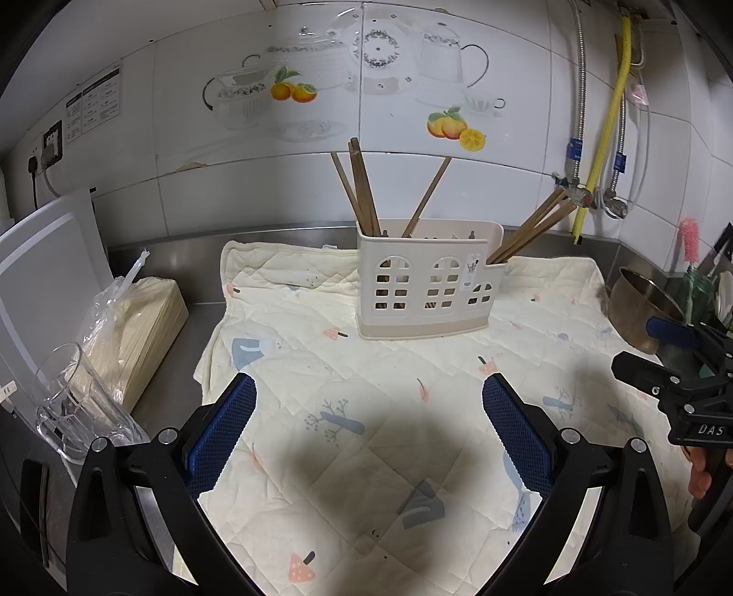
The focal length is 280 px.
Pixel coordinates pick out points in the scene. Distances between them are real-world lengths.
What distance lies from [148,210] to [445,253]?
1.561 ft

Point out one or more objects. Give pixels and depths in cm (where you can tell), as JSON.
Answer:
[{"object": "quilted cloth", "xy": [367, 413], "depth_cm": 27.2}, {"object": "cream plastic utensil holder", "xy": [426, 280], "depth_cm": 32.4}, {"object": "white board", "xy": [41, 275]}, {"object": "glass cup", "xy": [69, 404]}]

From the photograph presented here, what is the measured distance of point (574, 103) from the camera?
1.074ft

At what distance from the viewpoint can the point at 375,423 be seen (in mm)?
262

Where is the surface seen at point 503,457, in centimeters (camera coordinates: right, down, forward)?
(13.1, 15.7, 22.1)

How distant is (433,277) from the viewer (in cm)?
32.3

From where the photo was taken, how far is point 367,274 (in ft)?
1.04

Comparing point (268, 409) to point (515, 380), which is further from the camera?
point (515, 380)

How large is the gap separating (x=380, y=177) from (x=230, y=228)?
24.9 centimetres

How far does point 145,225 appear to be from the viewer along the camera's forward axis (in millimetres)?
369

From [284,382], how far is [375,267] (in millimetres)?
165

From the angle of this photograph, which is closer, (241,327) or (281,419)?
(281,419)

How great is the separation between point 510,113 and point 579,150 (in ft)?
0.48

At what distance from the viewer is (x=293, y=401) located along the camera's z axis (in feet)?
0.91

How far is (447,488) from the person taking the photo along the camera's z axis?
20.0cm

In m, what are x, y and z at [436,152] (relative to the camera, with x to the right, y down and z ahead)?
(0.101, -0.217, 0.380)

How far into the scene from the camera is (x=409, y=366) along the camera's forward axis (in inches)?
12.97

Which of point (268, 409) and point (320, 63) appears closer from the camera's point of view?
point (268, 409)
